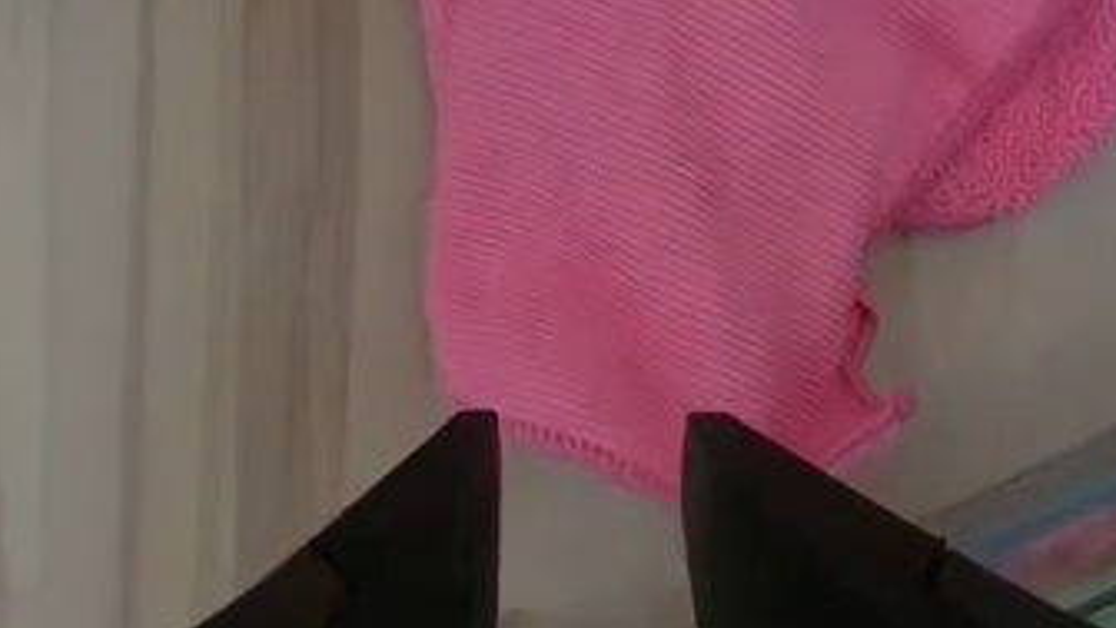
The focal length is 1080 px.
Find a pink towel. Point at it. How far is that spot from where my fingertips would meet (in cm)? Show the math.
Where the fingertips would meet: at (612, 474), depth ≈ 11.0 cm
Pink towel: at (722, 144), depth ≈ 21.4 cm
Ahead = object depth - fingertip depth = 21.4 - 11.0 = 10.4 cm
Right of the fingertips ≈ 3.2 cm
Down from the fingertips ≈ -4.7 cm
Total distance = sqrt(ahead^2 + right^2 + down^2) = sqrt(10.4^2 + 3.2^2 + (-4.7)^2) = 11.9 cm
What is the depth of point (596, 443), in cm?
20.3
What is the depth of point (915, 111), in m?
0.239
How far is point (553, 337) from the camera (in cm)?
21.3
